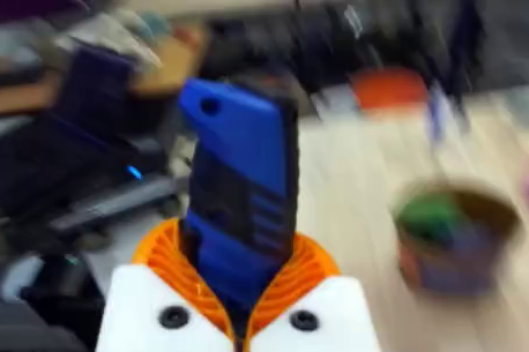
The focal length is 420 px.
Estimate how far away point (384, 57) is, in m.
2.720
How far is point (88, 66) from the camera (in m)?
0.977
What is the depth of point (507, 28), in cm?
276.7
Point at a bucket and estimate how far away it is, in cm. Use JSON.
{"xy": [448, 263], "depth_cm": 48.0}
